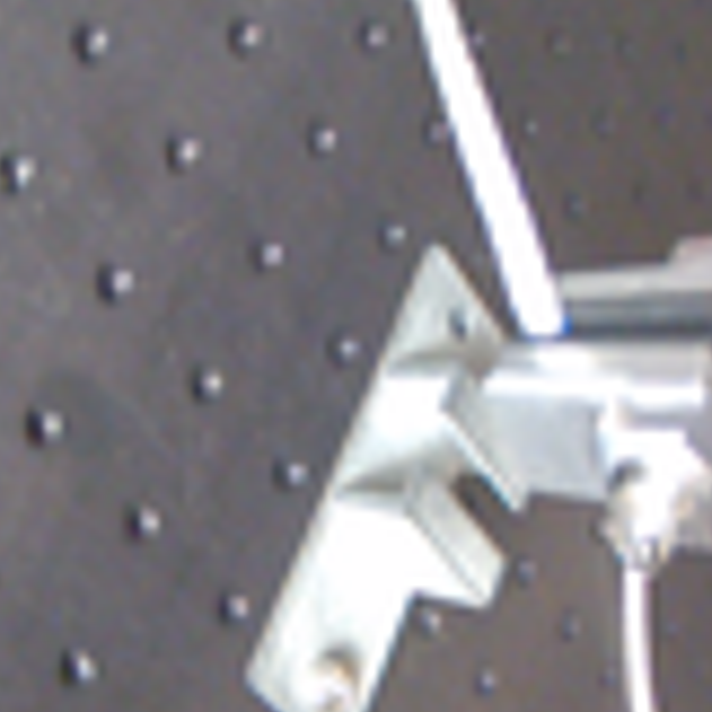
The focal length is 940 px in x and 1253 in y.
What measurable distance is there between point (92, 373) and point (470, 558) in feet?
0.27

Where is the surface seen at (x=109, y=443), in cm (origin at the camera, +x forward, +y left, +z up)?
(17.1, 4.6, -1.2)

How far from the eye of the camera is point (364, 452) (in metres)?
0.21

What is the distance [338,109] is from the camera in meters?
0.20

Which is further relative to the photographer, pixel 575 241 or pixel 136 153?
pixel 575 241

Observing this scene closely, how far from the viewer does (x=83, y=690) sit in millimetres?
166

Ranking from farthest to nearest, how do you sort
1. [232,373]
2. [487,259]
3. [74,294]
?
[487,259] > [232,373] > [74,294]

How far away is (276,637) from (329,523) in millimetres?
22

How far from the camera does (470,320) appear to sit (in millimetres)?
225

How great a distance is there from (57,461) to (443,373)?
0.259 ft

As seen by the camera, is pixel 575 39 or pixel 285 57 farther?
pixel 575 39

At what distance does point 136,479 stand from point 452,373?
6.6 centimetres

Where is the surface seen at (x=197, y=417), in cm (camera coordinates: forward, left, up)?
(18.3, 3.1, -0.9)

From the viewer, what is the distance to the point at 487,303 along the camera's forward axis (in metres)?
0.23

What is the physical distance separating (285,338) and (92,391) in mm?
44

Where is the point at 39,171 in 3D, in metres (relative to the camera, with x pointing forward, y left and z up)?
(0.163, 0.058, 0.025)

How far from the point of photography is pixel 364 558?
0.20 m

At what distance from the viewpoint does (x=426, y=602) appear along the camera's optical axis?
0.720ft

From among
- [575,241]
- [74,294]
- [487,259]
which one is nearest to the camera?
[74,294]

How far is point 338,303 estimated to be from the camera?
0.671ft

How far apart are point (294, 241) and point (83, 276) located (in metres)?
0.05

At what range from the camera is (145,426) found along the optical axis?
176 mm
